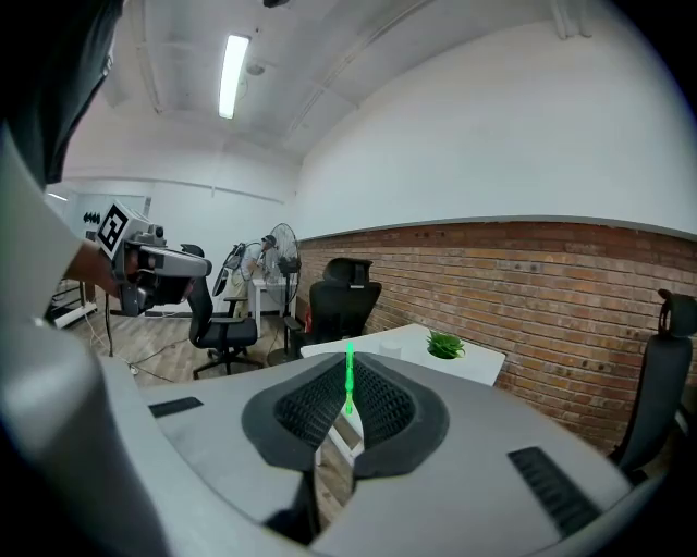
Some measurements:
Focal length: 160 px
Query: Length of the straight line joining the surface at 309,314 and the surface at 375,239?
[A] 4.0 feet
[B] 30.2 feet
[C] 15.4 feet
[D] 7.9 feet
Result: A
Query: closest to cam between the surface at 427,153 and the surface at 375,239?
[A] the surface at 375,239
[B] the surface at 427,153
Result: B
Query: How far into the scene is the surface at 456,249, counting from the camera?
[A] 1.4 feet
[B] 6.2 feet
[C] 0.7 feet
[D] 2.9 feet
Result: D
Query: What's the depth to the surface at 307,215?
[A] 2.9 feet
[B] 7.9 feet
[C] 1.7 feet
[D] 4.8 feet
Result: B
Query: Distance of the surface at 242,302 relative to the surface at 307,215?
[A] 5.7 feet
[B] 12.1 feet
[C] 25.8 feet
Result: A
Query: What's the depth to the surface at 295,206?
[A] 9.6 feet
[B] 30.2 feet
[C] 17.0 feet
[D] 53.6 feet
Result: A
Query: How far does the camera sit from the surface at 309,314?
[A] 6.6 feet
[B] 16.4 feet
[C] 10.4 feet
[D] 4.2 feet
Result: A
